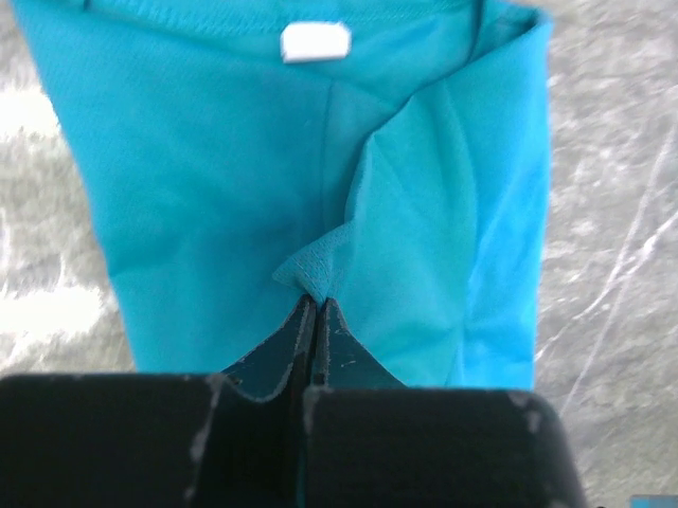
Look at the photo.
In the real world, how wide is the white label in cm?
~1.4 cm.
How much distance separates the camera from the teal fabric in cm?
~19.0 cm.
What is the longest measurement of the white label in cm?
~2.9 cm.
